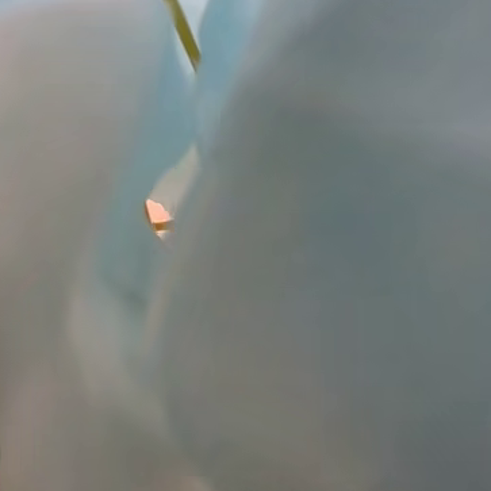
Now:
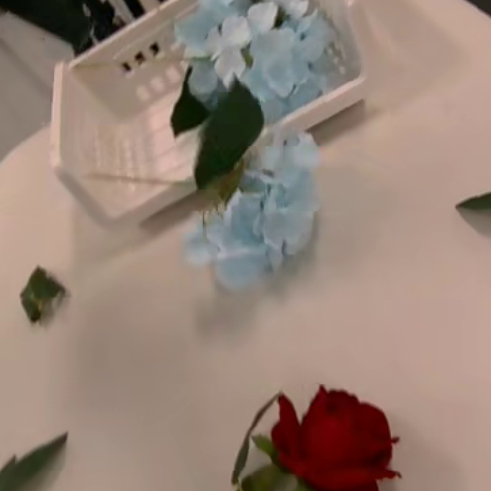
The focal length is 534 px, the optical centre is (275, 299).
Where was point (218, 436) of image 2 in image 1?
out of view
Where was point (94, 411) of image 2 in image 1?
out of view
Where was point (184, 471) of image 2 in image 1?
out of view
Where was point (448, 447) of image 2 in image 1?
out of view
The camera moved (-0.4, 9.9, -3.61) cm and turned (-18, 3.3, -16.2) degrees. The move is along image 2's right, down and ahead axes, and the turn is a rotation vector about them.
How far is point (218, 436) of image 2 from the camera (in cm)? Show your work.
Match in image 1: out of view, so can't triangulate
Depth ≈ 44.8 cm
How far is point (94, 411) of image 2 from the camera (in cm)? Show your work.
Match in image 1: out of view, so can't triangulate
Depth ≈ 52.4 cm
